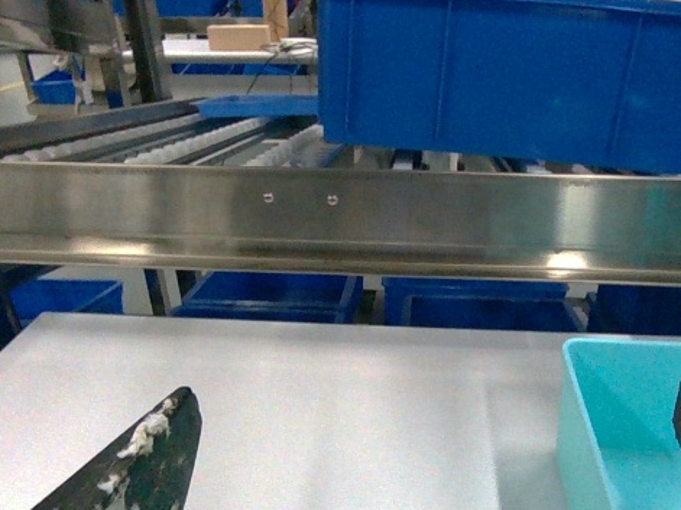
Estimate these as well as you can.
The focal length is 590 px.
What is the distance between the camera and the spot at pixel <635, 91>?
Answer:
Approximately 58.9 cm.
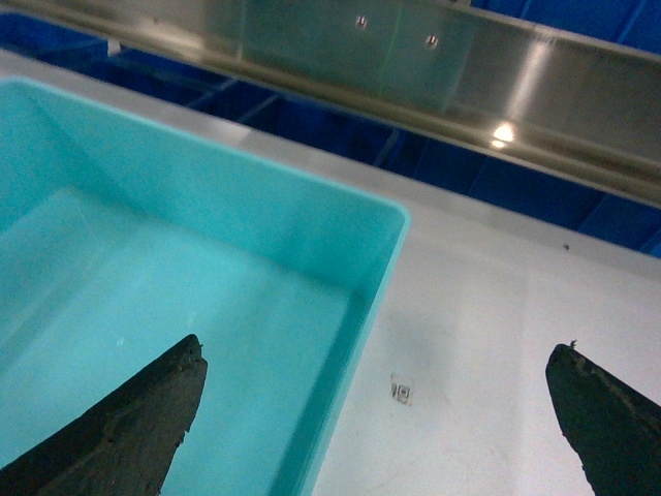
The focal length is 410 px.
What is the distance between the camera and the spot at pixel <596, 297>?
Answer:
Approximately 37.4 cm.
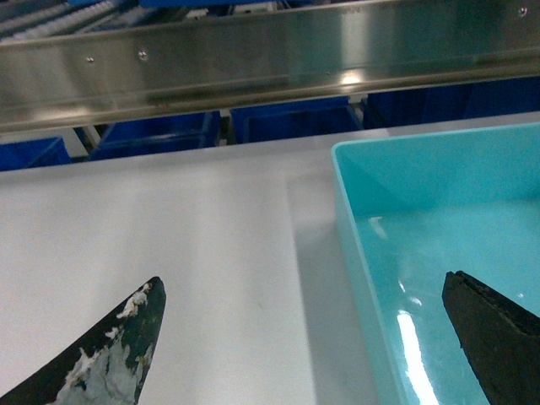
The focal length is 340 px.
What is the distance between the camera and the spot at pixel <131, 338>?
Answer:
Approximately 7.9 cm.
